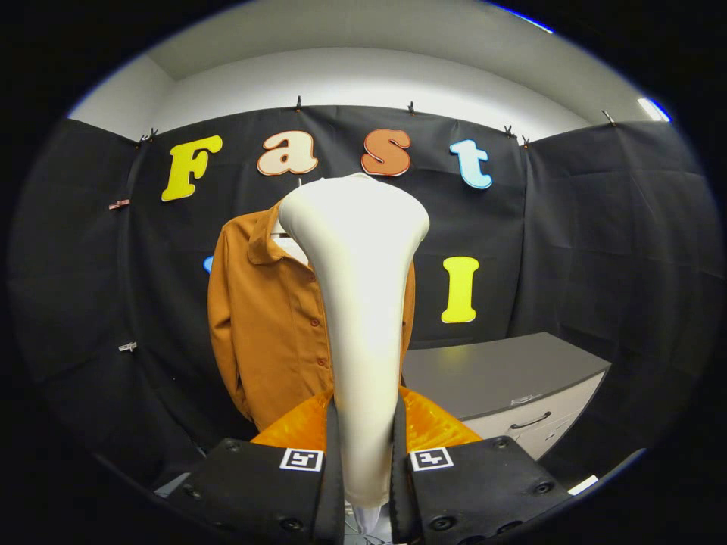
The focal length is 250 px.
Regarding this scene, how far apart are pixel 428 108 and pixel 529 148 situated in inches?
23.48

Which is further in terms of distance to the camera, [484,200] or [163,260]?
[484,200]

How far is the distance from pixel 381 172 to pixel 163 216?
0.906m

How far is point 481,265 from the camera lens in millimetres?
980

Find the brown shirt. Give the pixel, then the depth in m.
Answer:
(265,325), 0.455 m

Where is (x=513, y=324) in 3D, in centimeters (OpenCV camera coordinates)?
(73.3, 28.5, 103.4)

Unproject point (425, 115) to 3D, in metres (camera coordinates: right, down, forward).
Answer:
(0.276, -0.835, 0.896)

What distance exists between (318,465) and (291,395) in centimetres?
48.4

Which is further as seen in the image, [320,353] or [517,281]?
[517,281]

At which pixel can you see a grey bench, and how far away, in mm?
(500,375), 438 mm

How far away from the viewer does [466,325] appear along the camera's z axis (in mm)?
996

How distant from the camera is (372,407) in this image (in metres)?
0.099

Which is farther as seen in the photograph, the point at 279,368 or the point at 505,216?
the point at 505,216

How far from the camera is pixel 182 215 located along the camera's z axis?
75.7 cm

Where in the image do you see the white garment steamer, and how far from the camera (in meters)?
(360,303), 0.105 meters

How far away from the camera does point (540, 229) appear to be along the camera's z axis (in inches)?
37.16

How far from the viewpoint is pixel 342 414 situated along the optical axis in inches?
3.98

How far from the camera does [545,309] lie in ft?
3.010

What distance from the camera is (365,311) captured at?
0.104 meters

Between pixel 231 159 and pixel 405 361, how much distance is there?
100.5 cm
